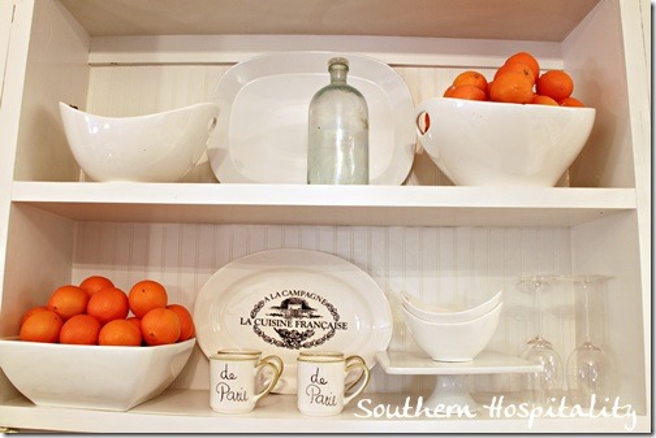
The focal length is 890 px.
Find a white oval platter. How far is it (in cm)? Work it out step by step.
Location: (283, 118)
Endpoints: (218, 124), (413, 113)
Span in the image = sqrt((413 - 218)^2 + (124 - 113)^2) = 195 px
Actual span: about 40.7 cm
Distance from the camera = focal length * actual span / span in the image = 890 * 40.7 / 195 = 185.8 cm
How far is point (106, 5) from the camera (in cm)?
176.8
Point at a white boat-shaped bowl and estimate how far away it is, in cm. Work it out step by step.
Location: (139, 142)
Endpoints: (69, 146), (208, 138)
Span in the image = sqrt((208 - 69)^2 + (146 - 138)^2) = 139 px
Actual span: about 25.0 cm
Distance from the camera = focal length * actual span / span in the image = 890 * 25.0 / 139 = 160.1 cm
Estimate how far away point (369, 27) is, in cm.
184.5
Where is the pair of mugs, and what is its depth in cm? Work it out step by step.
Location: (311, 380)
Endpoints: (210, 380), (367, 381)
Span in the image = sqrt((367 - 210)^2 + (381 - 380)^2) = 157 px
Actual span: about 27.7 cm
Distance from the camera = focal length * actual span / span in the image = 890 * 27.7 / 157 = 157.0 cm
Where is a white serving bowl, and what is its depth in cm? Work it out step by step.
Location: (503, 141)
Endpoints: (419, 137), (585, 143)
Span in the image = sqrt((585 - 419)^2 + (143 - 137)^2) = 166 px
Actual span: about 29.4 cm
Distance from the camera = focal length * actual span / span in the image = 890 * 29.4 / 166 = 157.6 cm
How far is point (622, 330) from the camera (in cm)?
160.8
